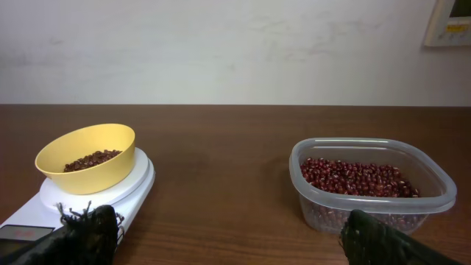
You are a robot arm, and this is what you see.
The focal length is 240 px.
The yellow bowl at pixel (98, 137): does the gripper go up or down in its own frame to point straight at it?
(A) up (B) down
(B)
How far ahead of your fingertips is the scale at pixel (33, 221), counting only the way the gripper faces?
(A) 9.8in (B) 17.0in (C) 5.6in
(C)
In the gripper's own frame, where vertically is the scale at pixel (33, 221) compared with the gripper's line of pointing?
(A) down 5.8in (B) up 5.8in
(A)
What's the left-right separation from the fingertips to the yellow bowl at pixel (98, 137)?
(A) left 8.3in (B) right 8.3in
(A)
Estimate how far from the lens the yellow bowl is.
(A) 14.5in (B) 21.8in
(A)
